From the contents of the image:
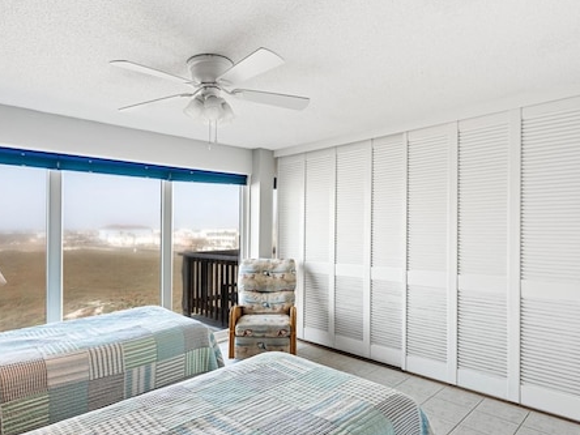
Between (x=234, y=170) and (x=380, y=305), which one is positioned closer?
(x=380, y=305)

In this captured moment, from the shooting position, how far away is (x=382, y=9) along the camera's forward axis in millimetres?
1809

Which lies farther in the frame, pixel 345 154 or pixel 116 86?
pixel 345 154

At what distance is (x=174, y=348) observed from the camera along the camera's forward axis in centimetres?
265

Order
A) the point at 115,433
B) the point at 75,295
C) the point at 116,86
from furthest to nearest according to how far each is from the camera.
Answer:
the point at 75,295, the point at 116,86, the point at 115,433

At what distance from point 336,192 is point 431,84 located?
175cm

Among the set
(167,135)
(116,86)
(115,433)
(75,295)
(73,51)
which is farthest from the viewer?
(167,135)

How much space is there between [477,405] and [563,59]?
2534 mm

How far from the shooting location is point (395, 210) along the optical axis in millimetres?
3872

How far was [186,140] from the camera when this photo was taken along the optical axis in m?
4.17

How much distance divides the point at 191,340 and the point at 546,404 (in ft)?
8.95

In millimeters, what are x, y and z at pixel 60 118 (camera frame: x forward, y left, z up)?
(3215, 2053, 885)

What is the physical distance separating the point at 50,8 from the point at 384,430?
2390mm

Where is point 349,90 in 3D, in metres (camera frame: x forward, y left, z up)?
(2.83, -0.42, 0.92)

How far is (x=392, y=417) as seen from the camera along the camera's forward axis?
1.70 m

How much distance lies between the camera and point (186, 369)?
2684 mm

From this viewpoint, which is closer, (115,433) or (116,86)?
(115,433)

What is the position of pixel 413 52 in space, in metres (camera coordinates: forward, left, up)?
(2.27, -0.69, 0.94)

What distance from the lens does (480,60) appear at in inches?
95.6

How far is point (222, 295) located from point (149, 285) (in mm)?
1082

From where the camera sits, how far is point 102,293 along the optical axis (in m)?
3.59

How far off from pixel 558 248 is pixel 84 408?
3472 mm

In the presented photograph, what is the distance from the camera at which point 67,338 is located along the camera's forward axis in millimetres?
2454
